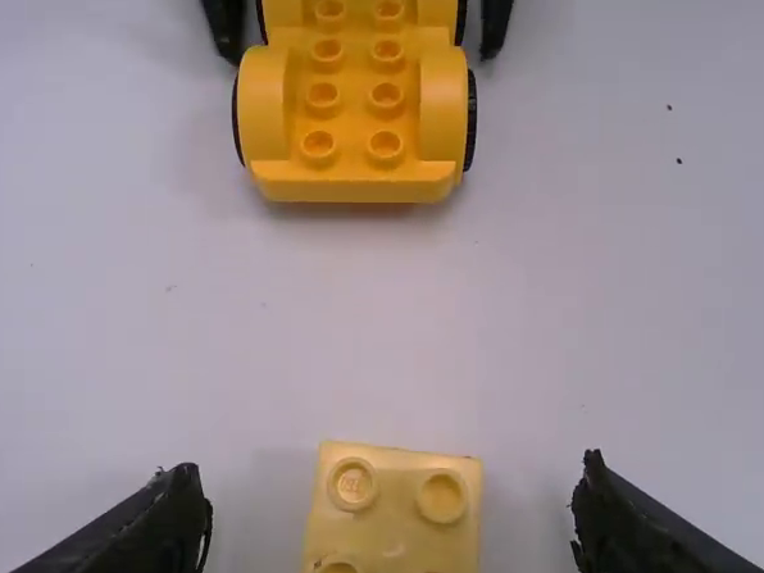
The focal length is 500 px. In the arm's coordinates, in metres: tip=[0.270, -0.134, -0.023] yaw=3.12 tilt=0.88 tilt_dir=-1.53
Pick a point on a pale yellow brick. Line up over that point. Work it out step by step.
Pale yellow brick: at (392, 545)
Going straight down, the gripper lands at: (386, 494)
Gap right in the image ≈ 0.001 m
Gap up in the image ≈ -0.009 m
Image right, in the arm's axes = (cos(yaw), sin(yaw)) = (cos(3.12), sin(3.12)) = (-1.000, 0.022)
Image up, in the arm's axes = (-sin(yaw), cos(yaw)) = (-0.022, -1.000)
Move = gap right · image right + gap up · image up = 0.001 · (-1.000, 0.022) + (-0.009) · (-0.022, -1.000) = (-0.001, 0.009) m
New position = tip + move = (0.270, -0.134) + (-0.001, 0.009) = (0.269, -0.125) m
Distance to move = √((-0.001)² + 0.009²) = 0.009 m
Already lined up (within 0.02 m)? 0.009 < 0.02, so yes
